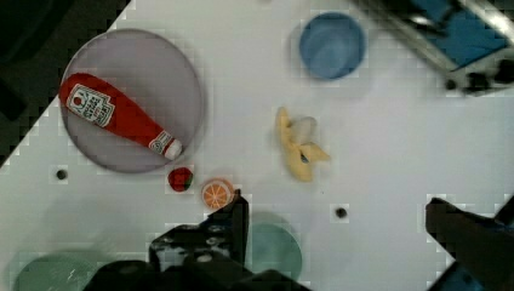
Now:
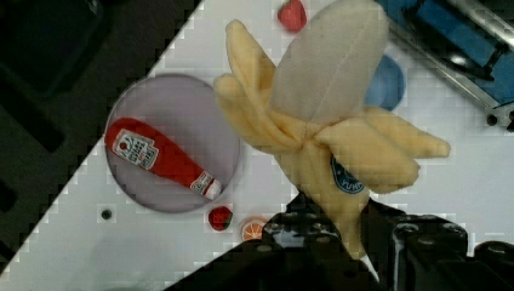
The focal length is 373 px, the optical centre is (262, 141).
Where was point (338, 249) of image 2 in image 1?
on the gripper
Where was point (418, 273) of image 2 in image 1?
on the gripper
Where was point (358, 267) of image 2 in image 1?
on the gripper
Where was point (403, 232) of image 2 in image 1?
on the gripper
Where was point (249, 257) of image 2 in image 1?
on the gripper
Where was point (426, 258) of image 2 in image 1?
on the gripper
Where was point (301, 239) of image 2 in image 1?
on the gripper
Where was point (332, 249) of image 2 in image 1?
on the gripper
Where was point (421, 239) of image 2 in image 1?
on the gripper
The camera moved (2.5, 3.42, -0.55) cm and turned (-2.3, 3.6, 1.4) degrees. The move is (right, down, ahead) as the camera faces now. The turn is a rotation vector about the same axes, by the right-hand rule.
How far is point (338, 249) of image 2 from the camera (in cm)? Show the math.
Same point in image 1: it moves with the camera, so can't triangulate
Estimated depth: about 10.7 cm
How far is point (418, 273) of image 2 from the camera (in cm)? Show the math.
Same point in image 1: it moves with the camera, so can't triangulate
Estimated depth: about 11.8 cm
